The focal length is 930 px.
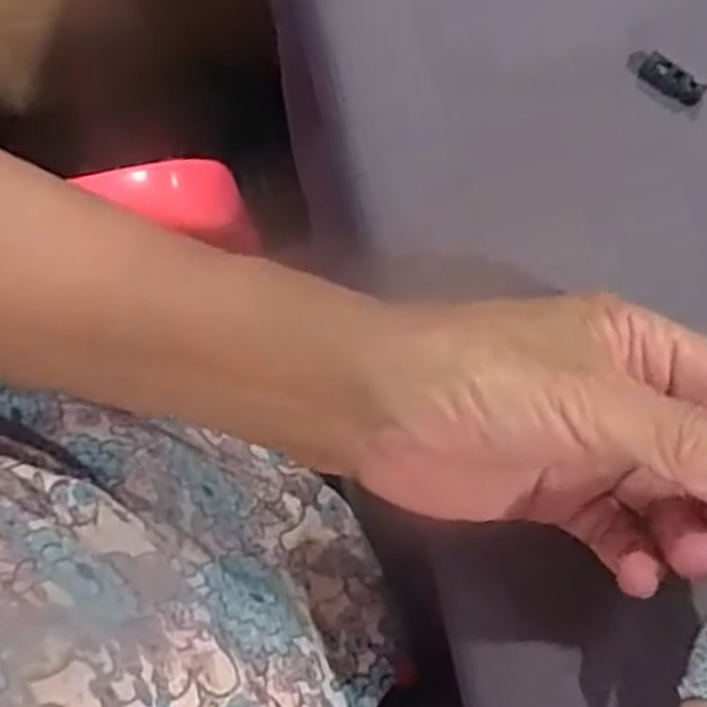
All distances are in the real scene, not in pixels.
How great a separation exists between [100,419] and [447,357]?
169 millimetres

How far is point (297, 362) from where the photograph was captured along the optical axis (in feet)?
0.835

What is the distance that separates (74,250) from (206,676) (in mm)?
137

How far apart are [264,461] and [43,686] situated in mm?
154

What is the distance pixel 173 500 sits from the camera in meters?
0.341

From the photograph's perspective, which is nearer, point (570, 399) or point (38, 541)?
point (570, 399)

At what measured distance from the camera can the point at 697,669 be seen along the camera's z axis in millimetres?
214

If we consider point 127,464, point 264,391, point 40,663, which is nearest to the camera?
point 40,663

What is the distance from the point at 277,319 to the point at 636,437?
0.102 metres

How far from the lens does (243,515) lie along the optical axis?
362 mm

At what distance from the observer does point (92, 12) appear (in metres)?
0.721

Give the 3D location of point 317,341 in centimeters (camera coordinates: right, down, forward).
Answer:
(-1.0, -0.3, 25.4)

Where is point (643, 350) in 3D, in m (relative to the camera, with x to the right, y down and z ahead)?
(0.082, -0.001, 0.261)

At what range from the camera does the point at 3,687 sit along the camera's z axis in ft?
0.690

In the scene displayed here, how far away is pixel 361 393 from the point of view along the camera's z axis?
249 millimetres

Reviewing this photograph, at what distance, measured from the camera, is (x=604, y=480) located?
0.927ft

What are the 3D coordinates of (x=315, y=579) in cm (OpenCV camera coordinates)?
(-1.4, 8.7, 35.6)

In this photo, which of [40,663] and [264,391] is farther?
[264,391]

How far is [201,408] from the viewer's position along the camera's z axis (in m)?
0.280

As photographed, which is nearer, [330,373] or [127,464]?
[330,373]

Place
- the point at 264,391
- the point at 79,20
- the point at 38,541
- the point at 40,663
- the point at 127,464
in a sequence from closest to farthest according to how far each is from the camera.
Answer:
1. the point at 40,663
2. the point at 264,391
3. the point at 38,541
4. the point at 127,464
5. the point at 79,20

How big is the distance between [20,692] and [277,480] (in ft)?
0.556
